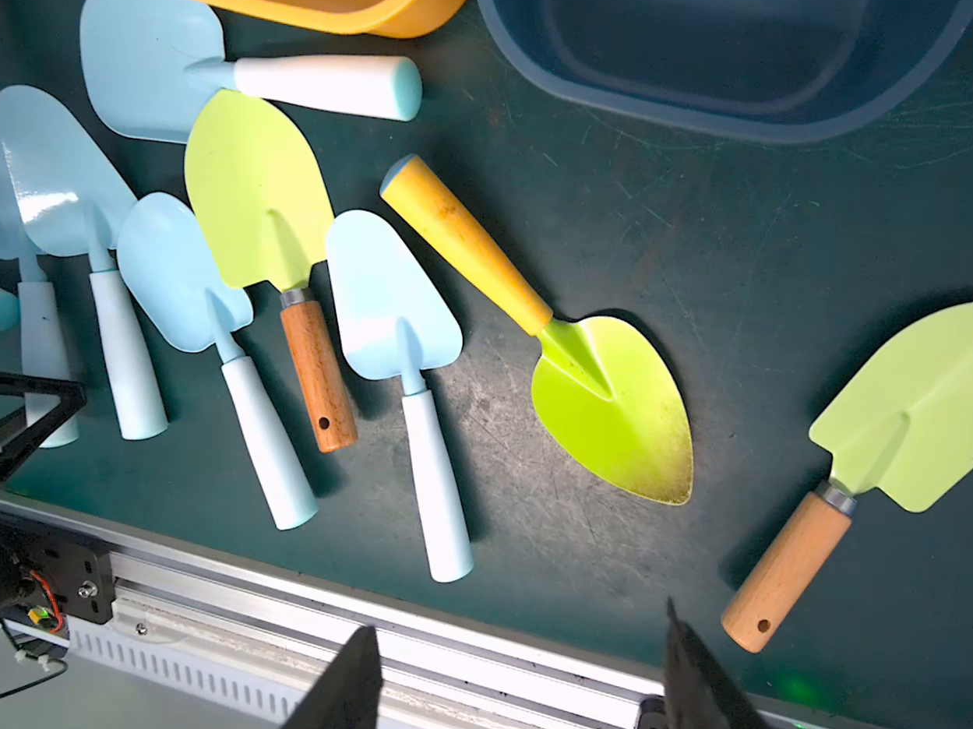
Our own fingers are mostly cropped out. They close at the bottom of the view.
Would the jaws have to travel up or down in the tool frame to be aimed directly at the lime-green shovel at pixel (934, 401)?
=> down
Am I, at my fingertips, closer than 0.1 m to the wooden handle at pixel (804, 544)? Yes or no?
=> No.
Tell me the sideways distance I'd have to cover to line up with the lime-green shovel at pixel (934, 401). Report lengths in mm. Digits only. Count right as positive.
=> 193
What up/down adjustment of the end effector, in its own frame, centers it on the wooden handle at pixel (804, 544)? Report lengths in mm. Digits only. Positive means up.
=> -103
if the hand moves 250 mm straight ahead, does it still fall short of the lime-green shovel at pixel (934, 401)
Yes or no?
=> No.
